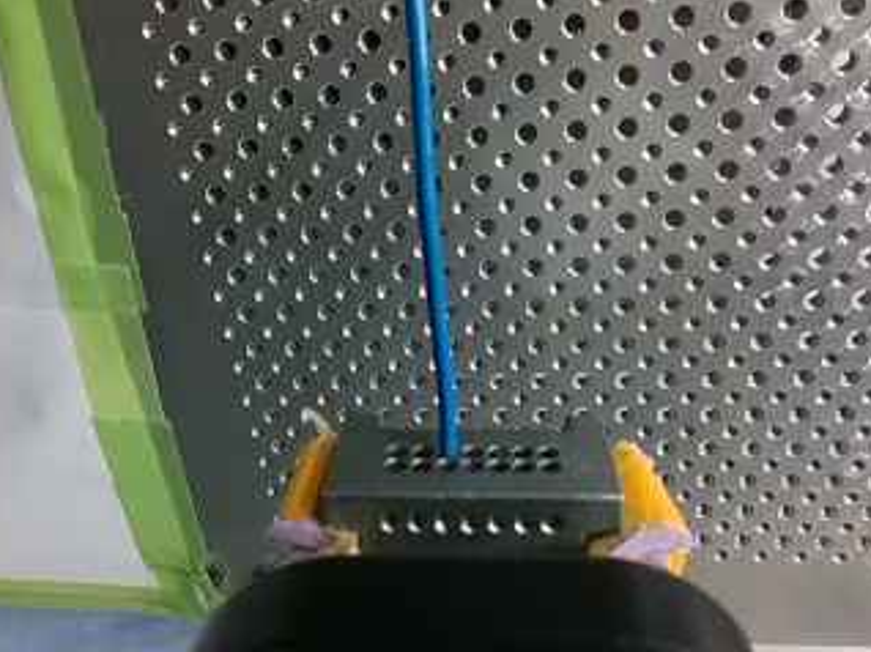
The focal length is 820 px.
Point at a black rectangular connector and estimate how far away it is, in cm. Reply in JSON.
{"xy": [469, 489], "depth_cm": 11.3}
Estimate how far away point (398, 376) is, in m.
0.41
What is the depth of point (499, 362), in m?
0.40
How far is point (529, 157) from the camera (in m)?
0.34
